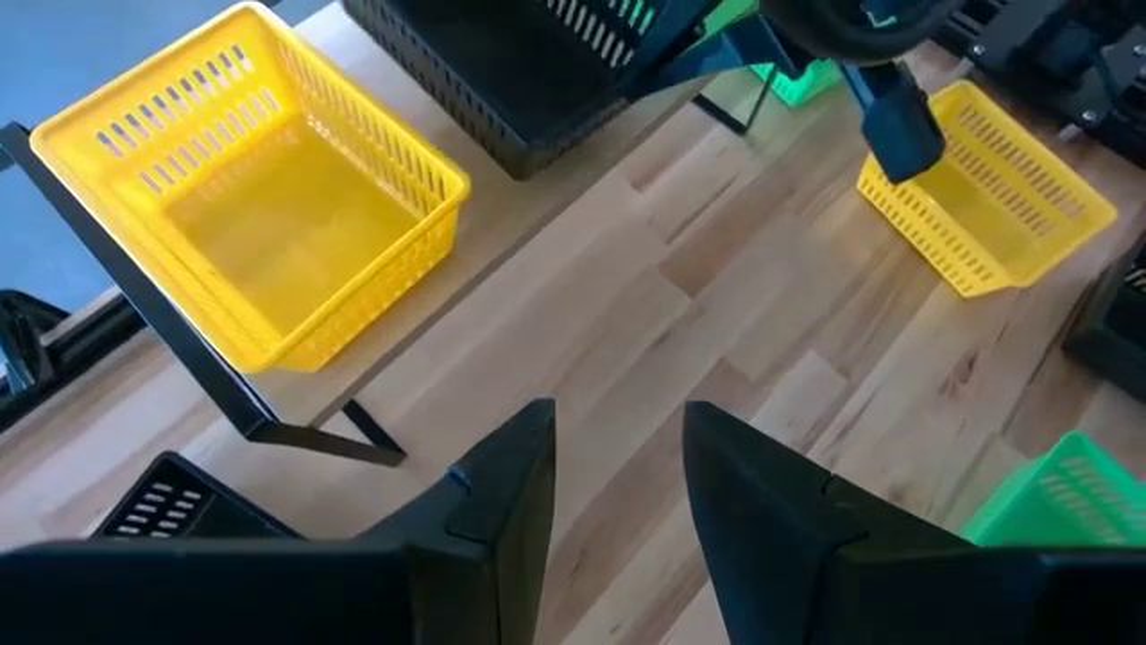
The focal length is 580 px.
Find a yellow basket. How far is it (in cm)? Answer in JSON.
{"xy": [269, 197], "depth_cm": 30.1}
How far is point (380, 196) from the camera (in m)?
0.31
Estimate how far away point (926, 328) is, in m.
0.45
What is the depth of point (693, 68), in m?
0.27
